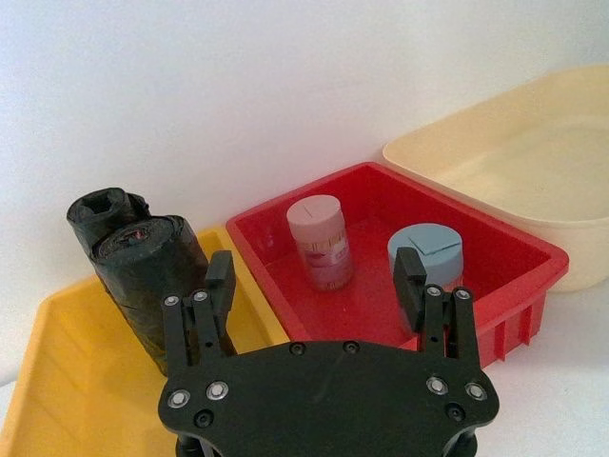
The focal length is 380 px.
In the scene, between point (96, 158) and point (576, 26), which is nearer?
point (96, 158)

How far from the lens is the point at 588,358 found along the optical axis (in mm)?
263

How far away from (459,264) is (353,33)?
272 mm

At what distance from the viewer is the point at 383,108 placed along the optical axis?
446 mm

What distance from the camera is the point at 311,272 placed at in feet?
1.207

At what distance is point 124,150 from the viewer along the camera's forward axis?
12.89 inches

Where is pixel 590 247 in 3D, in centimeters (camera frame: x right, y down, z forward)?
(21.2, 1.3, 27.4)

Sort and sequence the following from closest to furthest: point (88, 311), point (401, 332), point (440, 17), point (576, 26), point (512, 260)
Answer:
point (512, 260), point (401, 332), point (88, 311), point (440, 17), point (576, 26)

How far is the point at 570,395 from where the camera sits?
24.4 cm

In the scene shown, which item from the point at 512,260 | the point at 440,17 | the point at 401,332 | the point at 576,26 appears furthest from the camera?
the point at 576,26

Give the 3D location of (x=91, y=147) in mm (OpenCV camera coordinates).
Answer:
(-179, -70, 314)

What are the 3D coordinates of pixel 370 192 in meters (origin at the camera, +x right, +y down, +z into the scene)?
(0.081, -0.044, 0.455)

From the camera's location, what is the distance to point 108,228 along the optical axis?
0.247 meters

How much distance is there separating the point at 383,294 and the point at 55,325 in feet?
1.004

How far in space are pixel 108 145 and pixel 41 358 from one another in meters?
0.183

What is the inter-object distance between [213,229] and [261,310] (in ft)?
0.479

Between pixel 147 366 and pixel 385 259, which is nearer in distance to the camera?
pixel 147 366

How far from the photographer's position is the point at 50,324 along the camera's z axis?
33.4cm

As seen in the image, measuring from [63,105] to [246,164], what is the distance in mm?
164

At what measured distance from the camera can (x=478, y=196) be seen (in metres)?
0.479

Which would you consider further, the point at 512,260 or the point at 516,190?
the point at 516,190

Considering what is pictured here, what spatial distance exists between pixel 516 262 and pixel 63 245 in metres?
0.383

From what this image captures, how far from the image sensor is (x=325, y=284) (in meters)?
0.371
